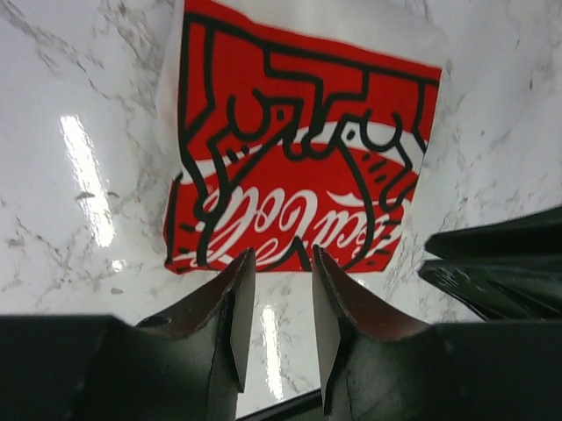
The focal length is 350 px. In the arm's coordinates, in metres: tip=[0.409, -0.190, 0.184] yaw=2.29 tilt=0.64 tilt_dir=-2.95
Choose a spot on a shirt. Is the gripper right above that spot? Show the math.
Shirt: at (299, 183)
Where the gripper would land: (226, 187)
Error right in the image ≈ 0.063 m
Error up in the image ≈ -0.006 m
Image right, in the arm's axes = (cos(yaw), sin(yaw)) = (cos(2.29), sin(2.29)) = (-0.659, 0.752)
Image up, in the arm's axes = (-sin(yaw), cos(yaw)) = (-0.752, -0.659)
Move = error right × image right + error up × image up = 0.063 × (-0.659, 0.752) + (-0.006) × (-0.752, -0.659) = (-0.037, 0.051) m
New position = tip + move = (0.409, -0.190) + (-0.037, 0.051) = (0.372, -0.139) m
Distance to move = √((-0.037)² + 0.051²) = 0.063 m
Lined up (within 0.02 m)? 0.063 ≥ 0.02, so no
